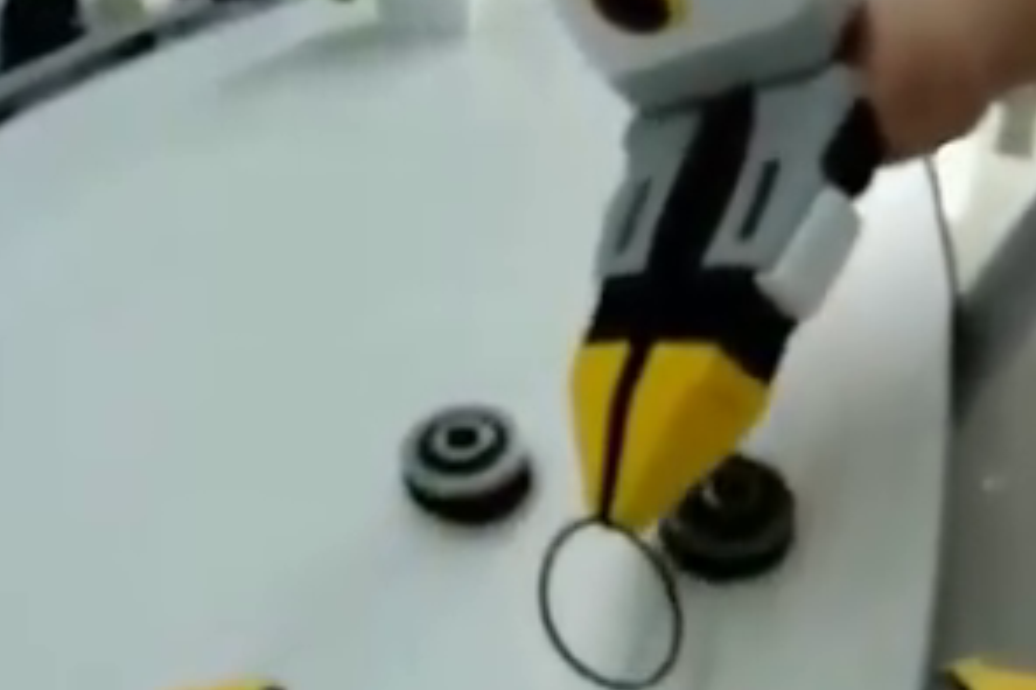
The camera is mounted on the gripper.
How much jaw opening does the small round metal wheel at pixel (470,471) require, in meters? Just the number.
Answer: 0.041
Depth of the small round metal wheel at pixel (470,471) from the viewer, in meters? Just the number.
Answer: 0.232
